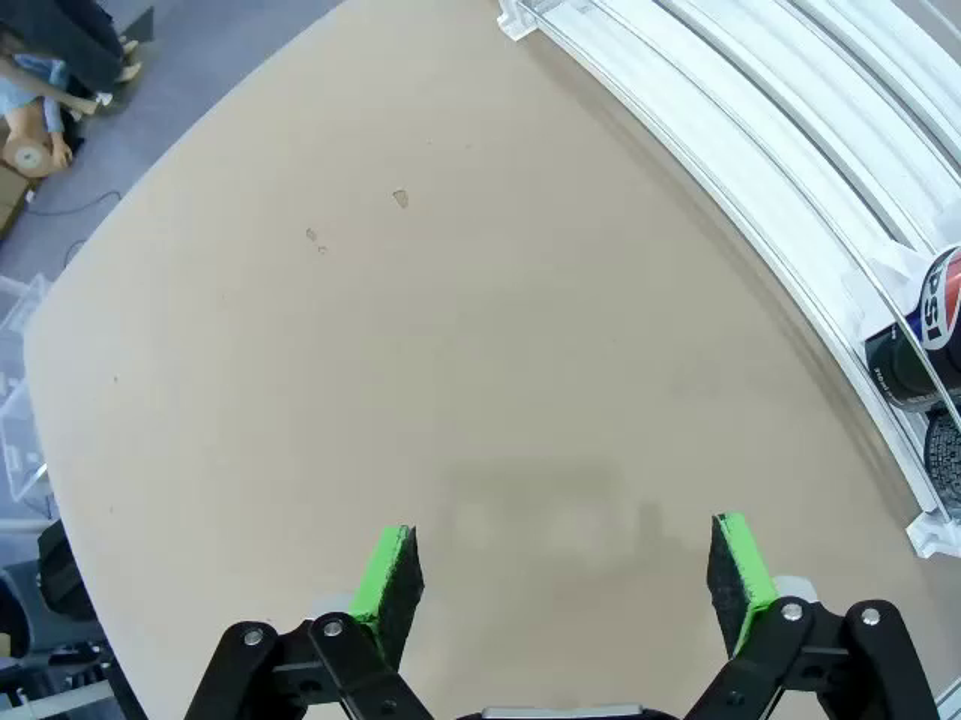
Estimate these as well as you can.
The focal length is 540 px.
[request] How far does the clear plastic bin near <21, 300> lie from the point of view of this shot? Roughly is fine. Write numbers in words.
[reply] One thousand four hundred twenty millimetres
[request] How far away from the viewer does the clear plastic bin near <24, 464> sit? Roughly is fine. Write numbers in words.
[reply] One thousand three hundred eighty-three millimetres
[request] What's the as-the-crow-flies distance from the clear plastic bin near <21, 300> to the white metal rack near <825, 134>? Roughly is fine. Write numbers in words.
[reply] Two thousand one hundred forty-nine millimetres
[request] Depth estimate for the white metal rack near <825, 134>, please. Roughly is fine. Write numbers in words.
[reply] Two hundred twenty-six millimetres
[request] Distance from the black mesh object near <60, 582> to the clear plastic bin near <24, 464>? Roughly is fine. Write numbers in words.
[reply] Six hundred millimetres
